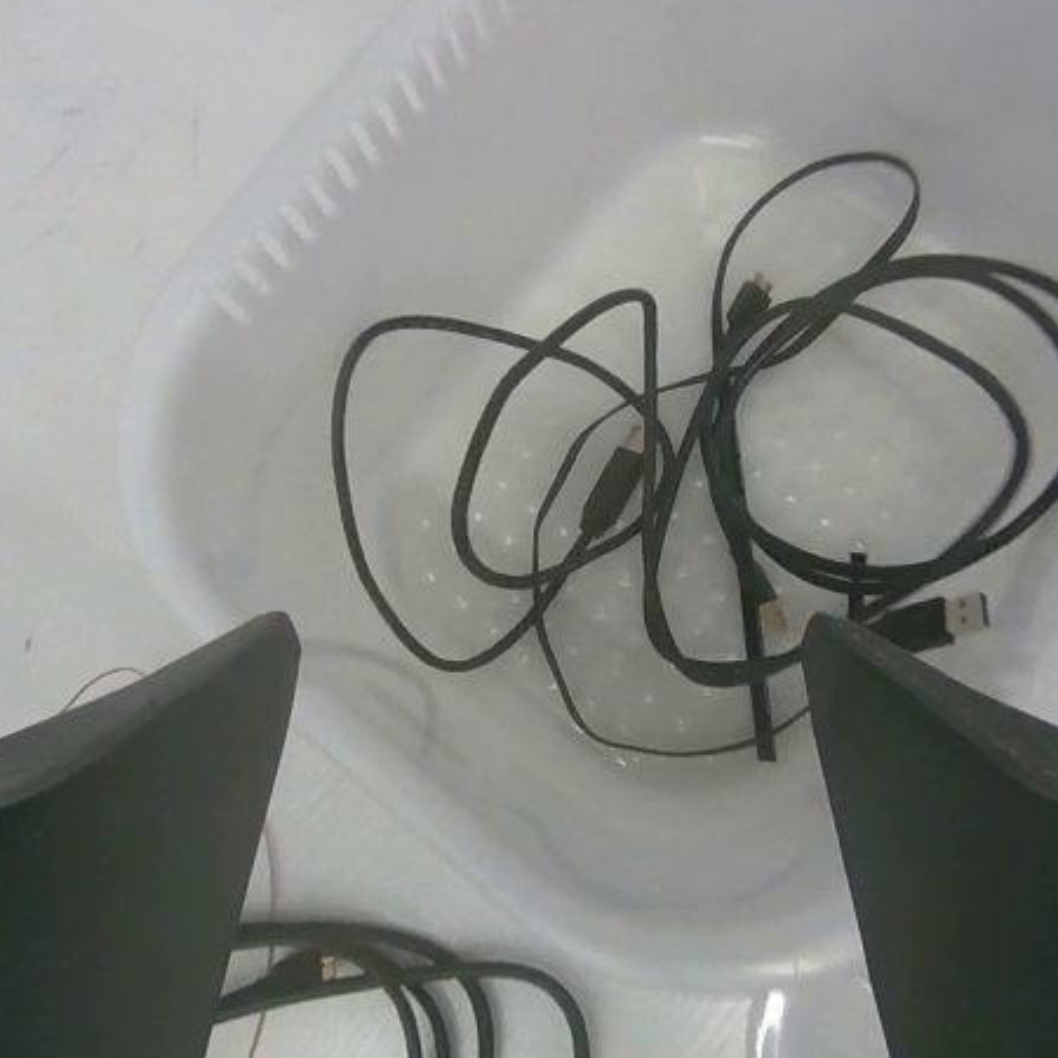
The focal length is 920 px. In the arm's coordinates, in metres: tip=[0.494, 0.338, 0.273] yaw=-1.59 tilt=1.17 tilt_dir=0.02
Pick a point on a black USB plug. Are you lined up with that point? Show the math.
Black USB plug: pixel (932, 624)
Where the gripper would land if lowered vertically: (607, 753)
Offset right in the image ≈ 0.112 m
Offset up in the image ≈ 0.037 m
Image right, in the arm's axes = (cos(yaw), sin(yaw)) = (cos(-1.59), sin(-1.59)) = (-0.019, -1.000)
Image up, in the arm's axes = (-sin(yaw), cos(yaw)) = (1.000, -0.019)
Move = offset right * image right + offset up * image up = 0.112 * (-0.019, -1.000) + 0.037 * (1.000, -0.019) = (0.035, -0.113) m
Target = tip + move = (0.494, 0.338) + (0.035, -0.113) = (0.529, 0.225) m
Length of the move = sqrt(0.035^2 + (-0.113)^2) = 0.118 m
Lined up (within 0.02 m)? 0.118 >= 0.02, so no
